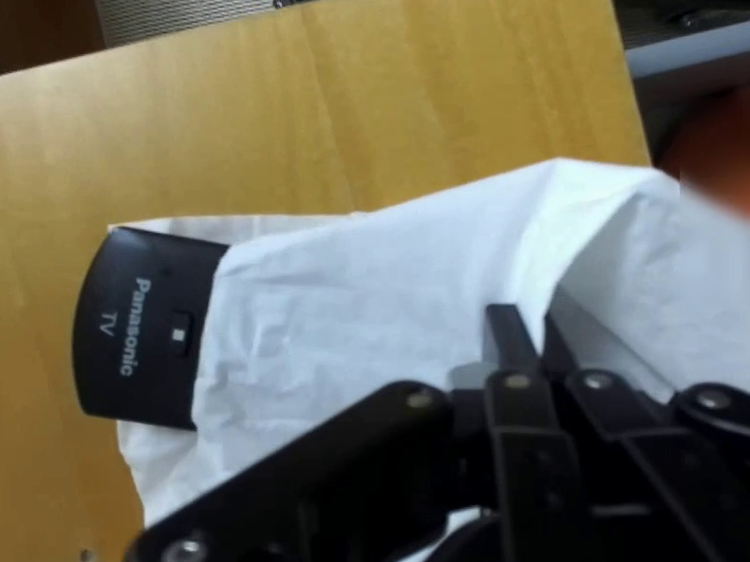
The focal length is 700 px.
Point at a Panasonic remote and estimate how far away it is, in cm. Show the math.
Location: (145, 330)
Edge pixels: (125, 421), (159, 234)
Apparent size = sqrt((159 - 125)^2 + (421 - 234)^2) = 190 px
Physical size: about 5.0 cm
Distance = focal length * physical size / apparent size = 700 * 5.0 / 190 = 18.4 cm
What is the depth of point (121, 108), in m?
0.200
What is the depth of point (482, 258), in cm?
16.8
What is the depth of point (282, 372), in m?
0.172
